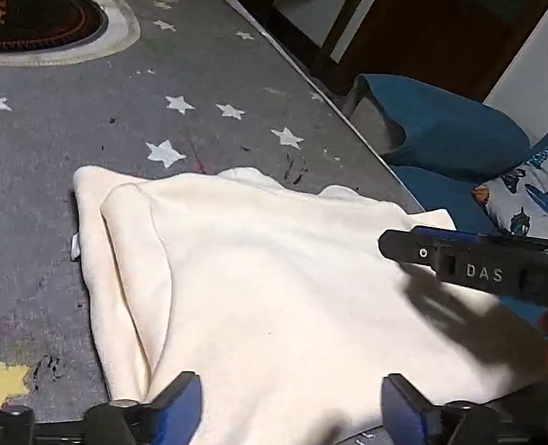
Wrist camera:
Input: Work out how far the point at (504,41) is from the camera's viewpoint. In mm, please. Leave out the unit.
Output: 1844
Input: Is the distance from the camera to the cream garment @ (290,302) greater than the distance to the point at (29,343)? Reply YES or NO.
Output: YES
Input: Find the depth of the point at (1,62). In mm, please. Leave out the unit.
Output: 314
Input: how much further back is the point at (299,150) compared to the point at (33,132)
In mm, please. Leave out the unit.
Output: 121
